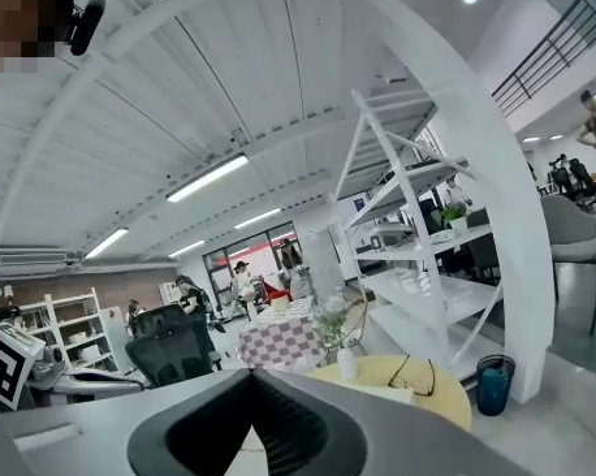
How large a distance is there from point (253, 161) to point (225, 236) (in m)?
2.08

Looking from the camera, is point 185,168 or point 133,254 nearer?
point 185,168

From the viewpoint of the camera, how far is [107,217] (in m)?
2.35

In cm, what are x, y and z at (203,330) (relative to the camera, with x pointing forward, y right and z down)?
(107.0, -59.4, 59.4)

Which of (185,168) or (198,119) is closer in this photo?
(198,119)

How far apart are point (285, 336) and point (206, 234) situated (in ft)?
12.28

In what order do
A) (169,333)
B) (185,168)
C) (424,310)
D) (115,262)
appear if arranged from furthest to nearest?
(115,262) > (185,168) > (424,310) > (169,333)

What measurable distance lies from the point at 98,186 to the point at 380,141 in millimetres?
3003

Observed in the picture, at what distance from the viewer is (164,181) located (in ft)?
8.02

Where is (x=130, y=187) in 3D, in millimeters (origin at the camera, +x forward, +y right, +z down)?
(2139, -2257, -806)

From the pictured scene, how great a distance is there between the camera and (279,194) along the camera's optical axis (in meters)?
4.55

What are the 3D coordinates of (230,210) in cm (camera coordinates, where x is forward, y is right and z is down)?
(451.4, -156.0, -69.8)

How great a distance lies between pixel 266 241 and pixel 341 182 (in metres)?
2.67

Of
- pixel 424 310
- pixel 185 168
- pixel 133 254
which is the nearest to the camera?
pixel 424 310

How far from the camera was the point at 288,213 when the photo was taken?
16.161 feet

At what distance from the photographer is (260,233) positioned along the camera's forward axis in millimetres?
4591

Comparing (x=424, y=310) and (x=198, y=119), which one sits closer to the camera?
(x=424, y=310)

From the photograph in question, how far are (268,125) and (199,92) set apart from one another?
1.03 metres

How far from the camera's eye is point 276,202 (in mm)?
4596

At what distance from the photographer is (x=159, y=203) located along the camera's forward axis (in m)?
2.63

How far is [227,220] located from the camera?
4482 millimetres

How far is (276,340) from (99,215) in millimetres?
3286

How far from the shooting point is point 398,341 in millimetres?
1750
